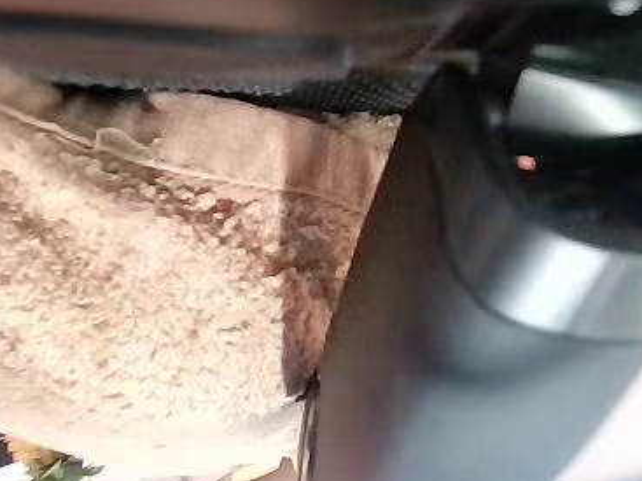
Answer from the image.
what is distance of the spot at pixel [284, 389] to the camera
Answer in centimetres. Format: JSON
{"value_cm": 8.7}

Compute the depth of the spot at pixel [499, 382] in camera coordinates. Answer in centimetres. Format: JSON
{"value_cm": 6.7}

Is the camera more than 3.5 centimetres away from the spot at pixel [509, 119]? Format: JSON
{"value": true}

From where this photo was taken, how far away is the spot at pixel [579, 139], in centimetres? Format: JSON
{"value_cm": 6.2}

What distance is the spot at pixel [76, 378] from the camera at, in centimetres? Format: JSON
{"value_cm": 8.1}

